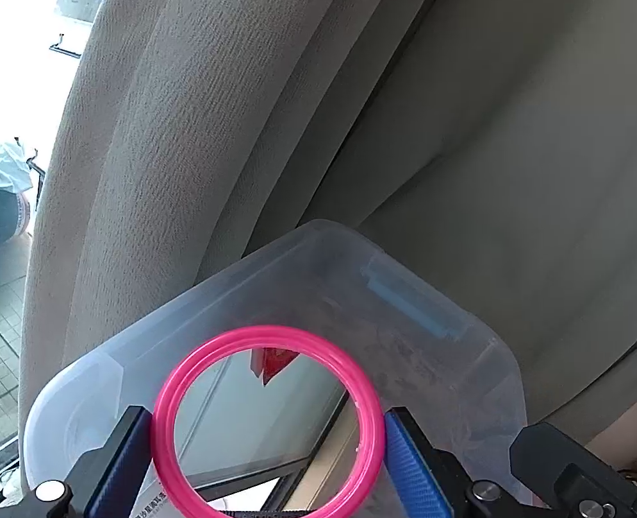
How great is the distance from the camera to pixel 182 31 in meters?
0.149

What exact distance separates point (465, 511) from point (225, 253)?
0.245 m

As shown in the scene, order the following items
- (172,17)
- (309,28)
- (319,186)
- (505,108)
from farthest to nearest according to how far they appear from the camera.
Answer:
(319,186)
(505,108)
(309,28)
(172,17)

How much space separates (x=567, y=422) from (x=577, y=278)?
244mm

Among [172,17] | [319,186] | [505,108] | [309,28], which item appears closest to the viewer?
[172,17]

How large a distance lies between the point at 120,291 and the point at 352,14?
0.219 meters

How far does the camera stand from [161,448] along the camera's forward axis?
0.098 metres

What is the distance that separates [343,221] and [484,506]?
18.22 inches

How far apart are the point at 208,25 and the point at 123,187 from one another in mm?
89

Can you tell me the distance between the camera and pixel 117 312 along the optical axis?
0.207 metres

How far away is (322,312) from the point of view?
36.5cm

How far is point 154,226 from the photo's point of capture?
0.193 meters

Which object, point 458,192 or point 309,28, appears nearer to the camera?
point 309,28

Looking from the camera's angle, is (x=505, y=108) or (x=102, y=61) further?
(x=505, y=108)

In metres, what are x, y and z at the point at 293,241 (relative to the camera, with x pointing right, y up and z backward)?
(-0.020, 0.014, -0.318)

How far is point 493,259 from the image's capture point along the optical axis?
47.1cm

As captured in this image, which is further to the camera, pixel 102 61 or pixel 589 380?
pixel 589 380

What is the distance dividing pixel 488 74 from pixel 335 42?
282 mm

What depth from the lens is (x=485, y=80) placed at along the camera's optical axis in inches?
16.15

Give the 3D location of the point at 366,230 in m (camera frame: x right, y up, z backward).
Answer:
(0.064, 0.039, -0.527)

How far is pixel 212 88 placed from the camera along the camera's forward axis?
0.166 meters

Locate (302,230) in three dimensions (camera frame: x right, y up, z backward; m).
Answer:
(-0.013, 0.025, -0.340)

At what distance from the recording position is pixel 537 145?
39.3 centimetres
